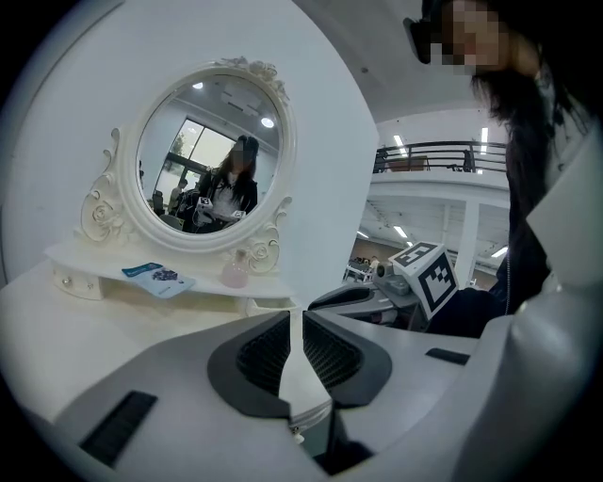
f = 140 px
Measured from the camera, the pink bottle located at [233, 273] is 0.366 m away.
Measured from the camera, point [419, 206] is 2.517 m away.
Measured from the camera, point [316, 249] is 0.698 m away.
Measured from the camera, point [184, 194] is 0.346 m away.
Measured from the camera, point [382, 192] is 2.568 m away.
